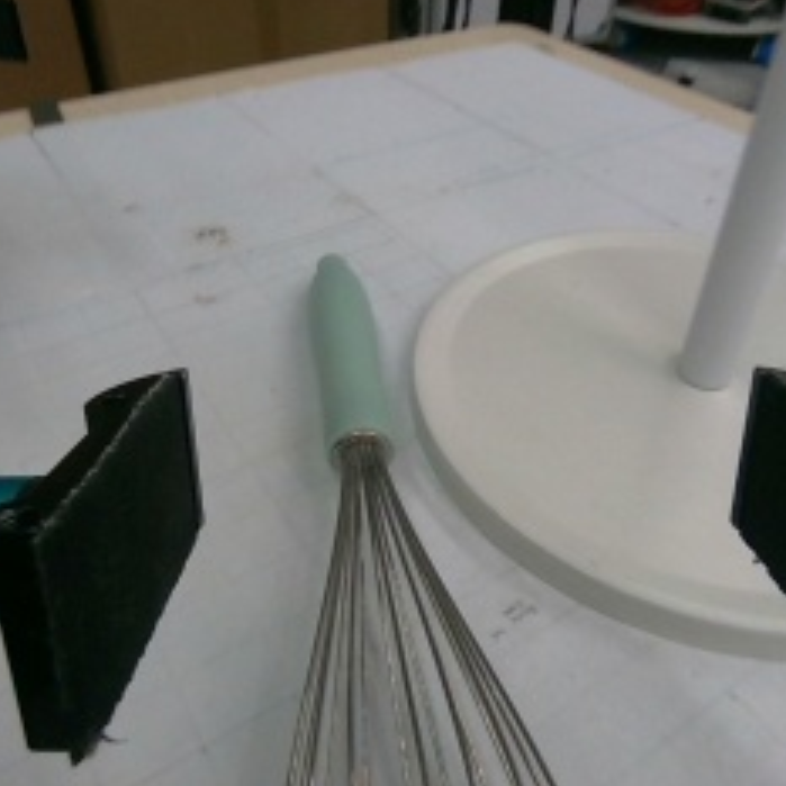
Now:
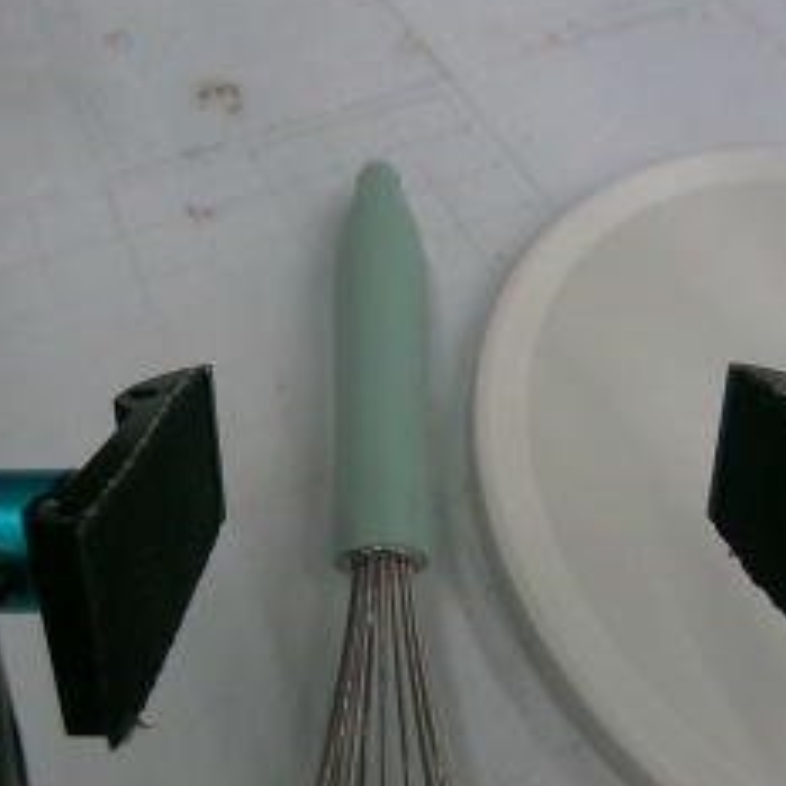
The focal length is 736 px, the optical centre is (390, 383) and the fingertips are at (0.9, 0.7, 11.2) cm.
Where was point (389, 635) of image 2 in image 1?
[374, 498]
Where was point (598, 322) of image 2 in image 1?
[495, 330]
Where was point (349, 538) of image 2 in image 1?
[336, 433]
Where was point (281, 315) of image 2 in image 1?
[271, 351]
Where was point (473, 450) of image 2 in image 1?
[419, 412]
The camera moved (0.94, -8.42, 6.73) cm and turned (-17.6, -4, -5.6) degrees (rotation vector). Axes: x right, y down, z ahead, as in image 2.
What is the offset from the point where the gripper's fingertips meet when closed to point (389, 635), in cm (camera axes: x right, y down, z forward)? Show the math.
In image 1: (374, 498)
Lens distortion: small
Corrected for the turn = (374, 498) rotated by (17.6, 4, 5.6) degrees = (426, 271)
Shift in y = 271 - 635 = -364 px
Pixels from centre = 271 - 383 = -112 px
Depth = (focal length * move down - pixels from centre * move ahead) / shift = (736 * (-8.42) - (-112) * 6.73) / (-364) = (-6197.12 - (-753.76)) / (-364) = -5443.36 / (-364) = 15.0 cm
Right of the camera = (x - centre x) * depth / focal length = (389 - 390) * 15.0 / 736 = 0.0 cm
Down from the camera = (y - centre y) * depth / focal length = (635 - 383) * 15.0 / 736 = 5.1 cm
From the fingertips = (right, down, depth) - fingertips = (0.0, 5.1, 15.0) - (0.9, 0.7, 11.2) = (-0.9, 4.4, 3.8) cm
Would the fingertips close on that exact spot? no
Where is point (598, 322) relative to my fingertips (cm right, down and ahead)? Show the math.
In image 1: (495, 330)
Lens distortion: small
Corrected for the turn = (495, 330) rotated by (17.6, 4, 5.6) degrees = (575, 102)
Shift in y = 102 - 322 = -220 px
Pixels from centre = 102 - 383 = -281 px
Depth = (focal length * move down - pixels from centre * move ahead) / shift = (736 * (-8.42) - (-281) * 6.73) / (-220) = (-6197.12 - (-1891.13)) / (-220) = -4305.99 / (-220) = 19.6 cm
Right of the camera = (x - centre x) * depth / focal length = (598 - 390) * 19.6 / 736 = 5.5 cm
Down from the camera = (y - centre y) * depth / focal length = (322 - 383) * 19.6 / 736 = -1.6 cm
From the fingertips = (right, down, depth) - fingertips = (5.5, -1.6, 19.6) - (0.9, 0.7, 11.2) = (4.6, -2.3, 8.4) cm
Would the fingertips close on that exact spot? no
